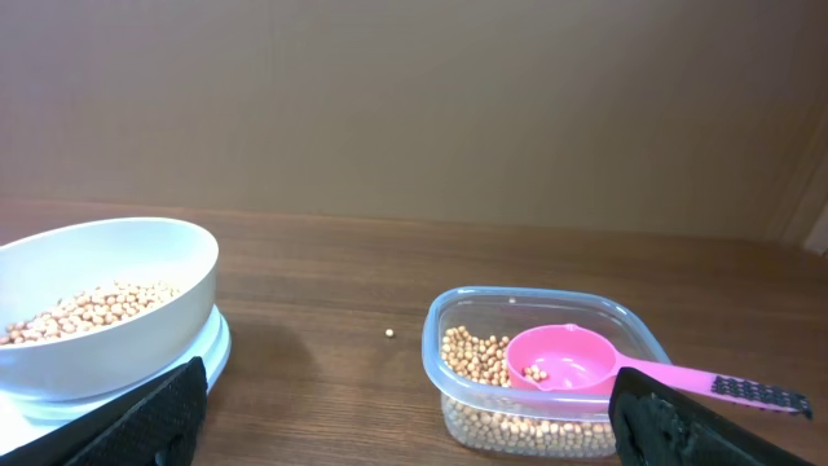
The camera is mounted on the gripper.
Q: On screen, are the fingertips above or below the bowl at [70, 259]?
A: below
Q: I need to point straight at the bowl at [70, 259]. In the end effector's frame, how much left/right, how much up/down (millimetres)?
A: 280 left, then 91 down
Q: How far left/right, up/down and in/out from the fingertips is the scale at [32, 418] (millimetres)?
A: 238 left, then 145 down, then 117 forward
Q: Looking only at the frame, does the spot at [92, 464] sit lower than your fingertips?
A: yes
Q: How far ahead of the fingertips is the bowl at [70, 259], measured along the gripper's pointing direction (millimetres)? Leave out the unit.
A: 227
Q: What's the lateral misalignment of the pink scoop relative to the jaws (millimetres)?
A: 116 right
